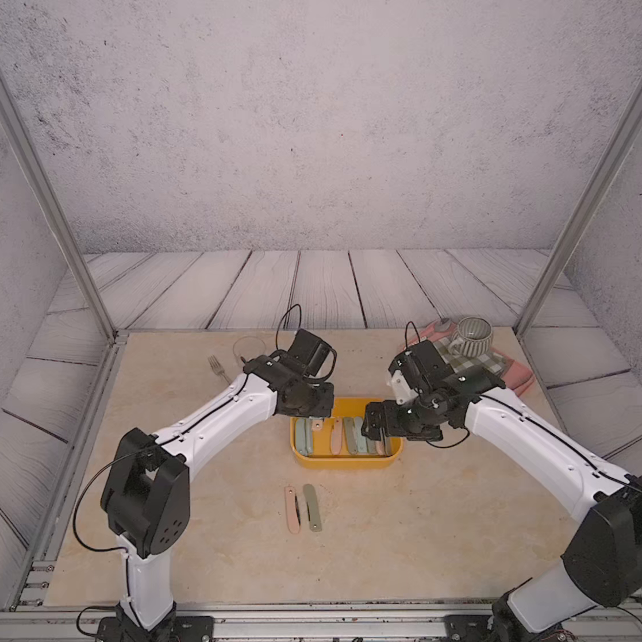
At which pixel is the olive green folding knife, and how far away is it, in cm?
(310, 498), 91.9 cm
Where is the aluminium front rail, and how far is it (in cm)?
(245, 638), 75.9 cm
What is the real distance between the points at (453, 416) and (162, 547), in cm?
41.1
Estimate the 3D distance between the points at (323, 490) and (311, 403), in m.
0.265
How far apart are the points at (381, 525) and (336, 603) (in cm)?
17.1
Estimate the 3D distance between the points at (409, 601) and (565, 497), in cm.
45.7
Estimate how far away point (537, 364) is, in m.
1.208
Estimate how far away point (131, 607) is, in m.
0.604
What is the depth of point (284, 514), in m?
0.893
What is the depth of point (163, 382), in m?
1.122
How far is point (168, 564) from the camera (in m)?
0.591
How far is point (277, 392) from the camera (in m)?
0.613
